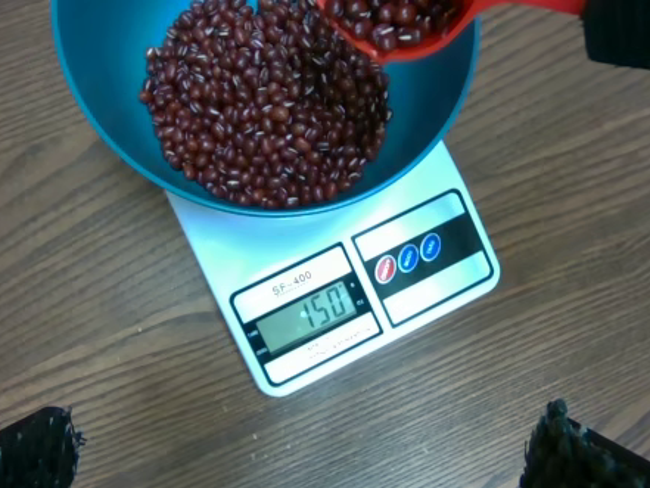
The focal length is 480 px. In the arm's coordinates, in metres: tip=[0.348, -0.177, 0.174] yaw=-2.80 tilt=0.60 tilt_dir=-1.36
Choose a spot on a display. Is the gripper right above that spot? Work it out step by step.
Display: pixel (316, 311)
Where the gripper would land: (280, 371)
Offset right in the picture ≈ 0.019 m
Offset up in the picture ≈ 0.032 m
Picture right, in the arm's axes = (cos(yaw), sin(yaw)) = (cos(-2.80), sin(-2.80)) = (-0.942, -0.335)
Picture up, in the arm's axes = (-sin(yaw), cos(yaw)) = (0.335, -0.942)
Move = offset right · picture right + offset up · picture up = 0.019 · (-0.942, -0.335) + 0.032 · (0.335, -0.942) = (-0.007, -0.037) m
New position = tip + move = (0.348, -0.177) + (-0.007, -0.037) = (0.341, -0.214) m
Distance to move = √((-0.007)² + (-0.037)²) = 0.038 m
Lined up (within 0.02 m)? 0.038 ≥ 0.02, so no
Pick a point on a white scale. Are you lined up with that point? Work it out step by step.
White scale: pixel (335, 279)
Where the gripper would land: (280, 371)
Offset right in the picture ≈ 0.029 m
Offset up in the picture ≈ 0.049 m
Picture right, in the arm's axes = (cos(yaw), sin(yaw)) = (cos(-2.80), sin(-2.80)) = (-0.942, -0.335)
Picture up, in the arm's axes = (-sin(yaw), cos(yaw)) = (0.335, -0.942)
Move = offset right · picture right + offset up · picture up = 0.029 · (-0.942, -0.335) + 0.049 · (0.335, -0.942) = (-0.011, -0.056) m
New position = tip + move = (0.348, -0.177) + (-0.011, -0.056) = (0.337, -0.233) m
Distance to move = √((-0.011)² + (-0.056)²) = 0.057 m
Lined up (within 0.02 m)? 0.057 ≥ 0.02, so no
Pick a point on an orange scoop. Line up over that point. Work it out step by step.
Orange scoop: pixel (434, 43)
Where the gripper would land: (280, 371)
Offset right in the picture ≈ 0.040 m
Offset up in the picture ≈ 0.106 m
Picture right, in the arm's axes = (cos(yaw), sin(yaw)) = (cos(-2.80), sin(-2.80)) = (-0.942, -0.335)
Picture up, in the arm's axes = (-sin(yaw), cos(yaw)) = (0.335, -0.942)
Move = offset right · picture right + offset up · picture up = 0.040 · (-0.942, -0.335) + 0.106 · (0.335, -0.942) = (-0.002, -0.113) m
New position = tip + move = (0.348, -0.177) + (-0.002, -0.113) = (0.346, -0.290) m
Distance to move = √((-0.002)² + (-0.113)²) = 0.113 m
Lined up before the move (within 0.02 m)? 0.113 ≥ 0.02, so no
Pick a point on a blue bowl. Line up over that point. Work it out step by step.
Blue bowl: pixel (106, 30)
Where the gripper would land: (280, 371)
Offset right in the picture ≈ -0.080 m
Offset up in the picture ≈ 0.153 m
Picture right, in the arm's axes = (cos(yaw), sin(yaw)) = (cos(-2.80), sin(-2.80)) = (-0.942, -0.335)
Picture up, in the arm's axes = (-sin(yaw), cos(yaw)) = (0.335, -0.942)
Move = offset right · picture right + offset up · picture up = -0.080 · (-0.942, -0.335) + 0.153 · (0.335, -0.942) = (0.127, -0.117) m
New position = tip + move = (0.348, -0.177) + (0.127, -0.117) = (0.475, -0.294) m
Distance to move = √(0.127² + (-0.117)²) = 0.173 m
Lined up before the move (within 0.02 m)? 0.173 ≥ 0.02, so no
